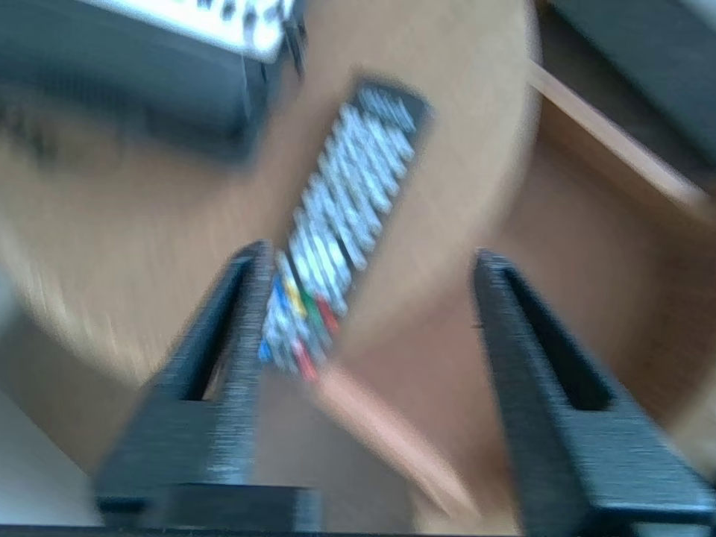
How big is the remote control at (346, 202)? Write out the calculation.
Physical span: about 18.9 cm
Endpoints: (276, 363), (398, 86)
Apparent span = sqrt((398 - 276)^2 + (363 - 86)^2) = 303 px
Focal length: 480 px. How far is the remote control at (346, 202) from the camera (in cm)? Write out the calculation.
Depth = focal length * physical span / apparent span = 480 * 18.9 / 303 = 29.9 cm
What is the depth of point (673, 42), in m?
0.507
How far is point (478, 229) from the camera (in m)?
0.313
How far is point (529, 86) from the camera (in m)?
0.310
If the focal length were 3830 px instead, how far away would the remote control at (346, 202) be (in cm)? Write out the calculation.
Depth = focal length * physical span / apparent span = 3830 * 18.9 / 303 = 238.9 cm
